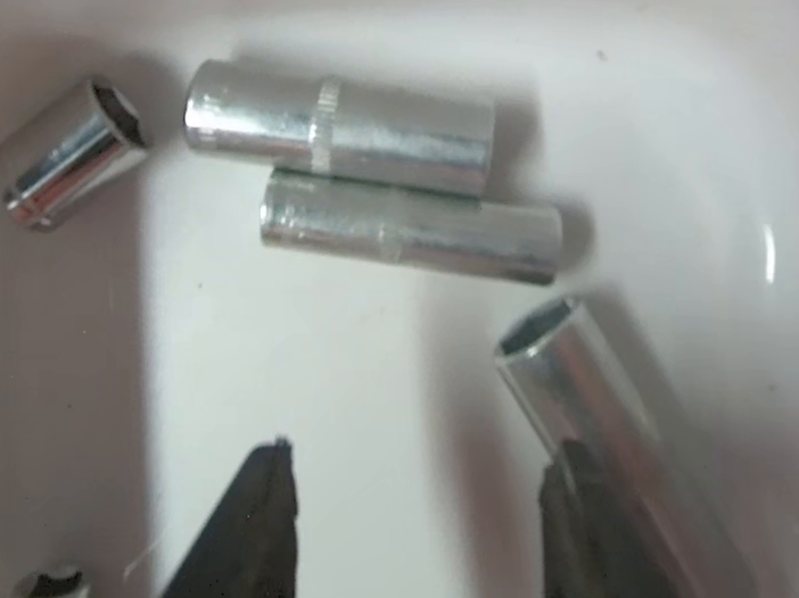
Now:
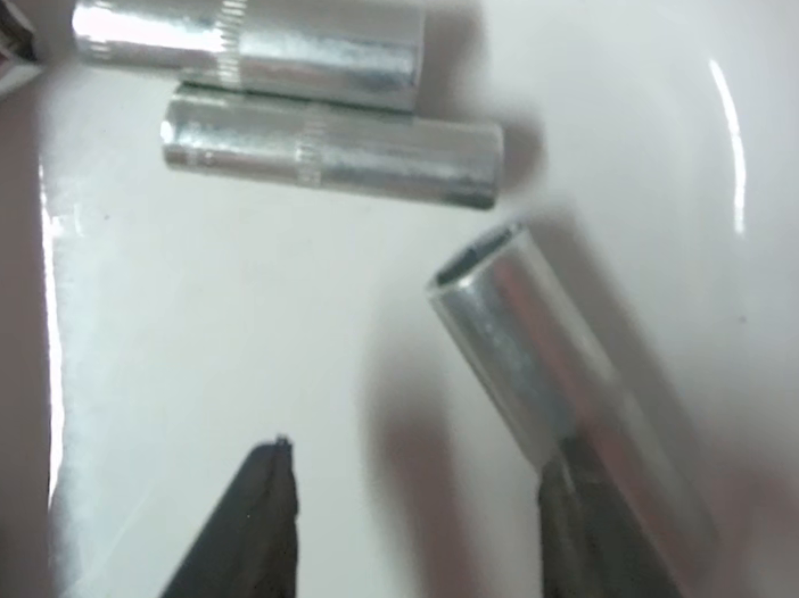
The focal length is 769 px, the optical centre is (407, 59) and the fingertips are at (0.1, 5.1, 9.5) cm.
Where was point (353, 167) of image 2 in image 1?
[429, 246]
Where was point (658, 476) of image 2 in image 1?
[702, 527]
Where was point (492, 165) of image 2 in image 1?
[552, 247]
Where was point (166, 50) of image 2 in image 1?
[266, 140]
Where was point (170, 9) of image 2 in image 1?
[272, 106]
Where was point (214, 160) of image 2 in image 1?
[306, 239]
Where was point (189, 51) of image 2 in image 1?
[287, 142]
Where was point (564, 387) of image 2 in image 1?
[619, 448]
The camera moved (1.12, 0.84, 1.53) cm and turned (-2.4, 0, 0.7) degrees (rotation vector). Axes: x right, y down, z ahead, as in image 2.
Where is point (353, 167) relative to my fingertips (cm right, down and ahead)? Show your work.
In image 1: (429, 246)
Lens distortion: small
Corrected for the turn = (429, 246) rotated by (2.4, 0, -0.7) degrees = (431, 212)
Shift in x = 431 − 353 = 78 px
Pixels from centre = 431 − 407 = 24 px
Depth = (focal length × move right − pixels from centre × move ahead) ÷ shift = (769 × 1.12 − 24 × 1.53) ÷ 78 = (861.28 − 36.72) ÷ 78 = 824.56 ÷ 78 = 10.6 cm
Right of the camera = (x − centre x) × depth ÷ focal length = (353 − 407) × 10.6 ÷ 769 = -0.7 cm
Down from the camera = (y − centre y) × depth ÷ focal length = (167 − 59) × 10.6 ÷ 769 = 1.5 cm
From the fingertips = (right, down, depth) − fingertips = (-0.7, 1.5, 10.6) − (0.1, 5.1, 9.5) = (-0.8, -3.6, 1.1) cm
Would closing now pinch that exact spot? no
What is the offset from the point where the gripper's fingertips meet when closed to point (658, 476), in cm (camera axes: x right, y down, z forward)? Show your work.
In image 1: (702, 527)
Lens distortion: small
Corrected for the turn = (702, 527) rotated by (2.4, 0, -0.7) degrees = (700, 480)
Shift in x = 700 − 658 = 42 px
Pixels from centre = 700 − 407 = 293 px
Depth = (focal length × move right − pixels from centre × move ahead) ÷ shift = (769 × 1.12 − 293 × 1.53) ÷ 42 = (861.28 − 448.29) ÷ 42 = 412.99 ÷ 42 = 9.8 cm
Right of the camera ≈ 3.2 cm
Down from the camera ≈ 5.0 cm
From the fingertips = (right, down, depth) − fingertips = (3.2, 5.0, 9.8) − (0.1, 5.1, 9.5) = (3.1, -0.1, 0.3) cm
Would closing now pinch that exact spot? maybe
